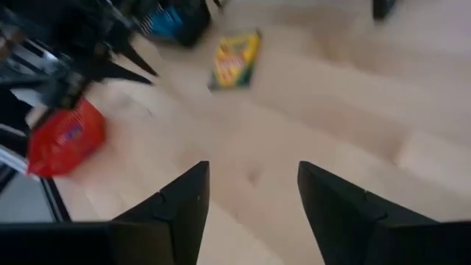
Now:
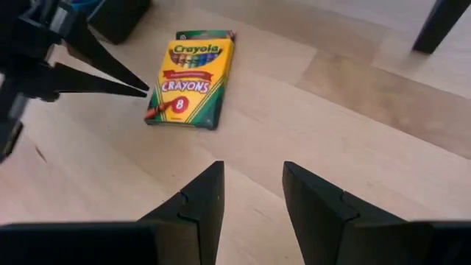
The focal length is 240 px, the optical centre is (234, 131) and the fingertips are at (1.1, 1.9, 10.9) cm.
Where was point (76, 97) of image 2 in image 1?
[166, 82]
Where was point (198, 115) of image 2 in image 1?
[237, 80]
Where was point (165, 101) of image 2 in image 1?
[219, 74]
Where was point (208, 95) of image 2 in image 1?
[243, 68]
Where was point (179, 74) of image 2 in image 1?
[227, 59]
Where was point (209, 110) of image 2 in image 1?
[243, 76]
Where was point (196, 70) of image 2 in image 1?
[236, 55]
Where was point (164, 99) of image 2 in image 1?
[218, 74]
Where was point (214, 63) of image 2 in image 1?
[247, 50]
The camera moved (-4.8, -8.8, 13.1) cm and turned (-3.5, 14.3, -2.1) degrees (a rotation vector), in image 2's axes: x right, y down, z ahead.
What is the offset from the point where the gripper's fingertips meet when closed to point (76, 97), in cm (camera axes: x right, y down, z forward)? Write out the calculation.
Same point in image 1: (166, 82)
Lens distortion: small
Without the rotation = (166, 82) rotated by (3.5, -14.3, 2.1) degrees = (95, 56)
Disparity in y = 56 - 97 = -41 px
Pixels from centre = 56 - 131 = -75 px
Depth = (focal length * move down - pixels from centre * move ahead) / disparity = (240 * (-8.8) - (-75) * 13.1) / (-41) = (-2112 - (-982.5)) / (-41) = -1129.5 / (-41) = 27.5 cm
Right of the camera: about -18.4 cm
Down from the camera: about -4.0 cm
Offset = (right, down, depth) - fingertips = (-18.4, -4.0, 27.5) - (1.1, 1.9, 10.9) = (-19.5, -5.9, 16.6) cm
Between the fingers? no
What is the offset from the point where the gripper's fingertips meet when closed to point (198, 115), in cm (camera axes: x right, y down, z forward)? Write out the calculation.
Same point in image 1: (237, 80)
Lens distortion: small
Without the rotation = (237, 80) rotated by (3.5, -14.3, 2.1) degrees = (178, 62)
Disparity in y = 62 - 115 = -53 px
Pixels from centre = 62 - 131 = -69 px
Depth = (focal length * move down - pixels from centre * move ahead) / disparity = (240 * (-8.8) - (-69) * 13.1) / (-53) = (-2112 - (-903.9)) / (-53) = -1208.1 / (-53) = 22.8 cm
Right of the camera = (x - centre x) * depth / focal length = (198 - 234) * 22.8 / 240 = -3.4 cm
Down from the camera = (y - centre y) * depth / focal length = (115 - 131) * 22.8 / 240 = -1.5 cm
Offset = (right, down, depth) - fingertips = (-3.4, -1.5, 22.8) - (1.1, 1.9, 10.9) = (-4.5, -3.4, 11.9) cm
Between the fingers? no
